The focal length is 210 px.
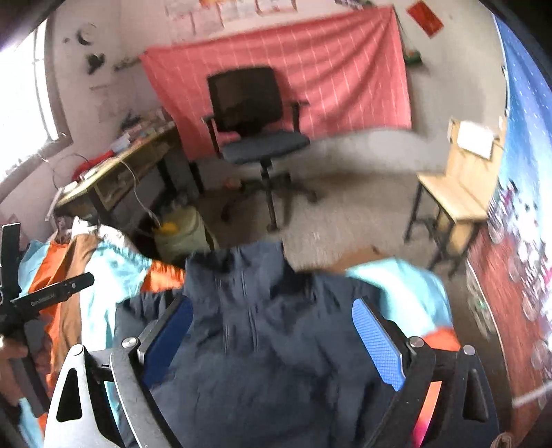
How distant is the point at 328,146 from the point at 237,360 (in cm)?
165.9

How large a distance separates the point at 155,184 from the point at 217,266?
1.494 m

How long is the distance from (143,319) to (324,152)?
1.661 meters

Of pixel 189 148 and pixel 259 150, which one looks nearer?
pixel 259 150

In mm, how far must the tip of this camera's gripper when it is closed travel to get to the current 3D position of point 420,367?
94

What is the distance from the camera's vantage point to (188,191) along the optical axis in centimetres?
177.7

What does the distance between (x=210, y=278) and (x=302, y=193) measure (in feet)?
4.246

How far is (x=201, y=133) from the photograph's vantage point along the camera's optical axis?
1.388m

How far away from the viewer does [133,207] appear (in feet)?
4.141

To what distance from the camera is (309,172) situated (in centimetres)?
172.0

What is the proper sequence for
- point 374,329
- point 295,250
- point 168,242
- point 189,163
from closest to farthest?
point 374,329 < point 168,242 < point 295,250 < point 189,163

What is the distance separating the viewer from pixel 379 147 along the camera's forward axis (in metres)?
1.510

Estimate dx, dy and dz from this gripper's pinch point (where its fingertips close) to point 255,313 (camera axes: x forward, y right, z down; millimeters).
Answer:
(253, -34, 102)

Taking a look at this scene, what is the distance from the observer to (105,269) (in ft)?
1.445

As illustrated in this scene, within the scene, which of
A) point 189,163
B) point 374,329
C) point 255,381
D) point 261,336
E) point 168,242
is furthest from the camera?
point 189,163

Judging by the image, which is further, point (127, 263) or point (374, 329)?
point (127, 263)

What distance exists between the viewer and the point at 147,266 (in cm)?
56.9

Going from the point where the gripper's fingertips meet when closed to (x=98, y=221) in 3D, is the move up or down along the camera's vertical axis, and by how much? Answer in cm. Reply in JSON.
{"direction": "up", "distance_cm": 11.1}

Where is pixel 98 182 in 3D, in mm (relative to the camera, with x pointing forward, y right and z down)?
(619, -705, -231)

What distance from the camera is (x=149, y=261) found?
23.26 inches

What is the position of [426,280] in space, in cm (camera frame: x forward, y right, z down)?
(38.1, 34.8, 9.2)

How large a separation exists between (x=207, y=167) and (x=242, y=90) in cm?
75.5

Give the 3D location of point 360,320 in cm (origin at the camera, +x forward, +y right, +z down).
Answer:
(9.9, 4.6, 4.2)

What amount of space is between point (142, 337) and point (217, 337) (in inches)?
12.38

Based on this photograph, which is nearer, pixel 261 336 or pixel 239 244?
pixel 261 336

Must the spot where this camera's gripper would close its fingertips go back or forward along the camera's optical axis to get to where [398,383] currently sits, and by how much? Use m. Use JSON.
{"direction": "back", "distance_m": 0.076}

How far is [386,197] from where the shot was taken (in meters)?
1.424
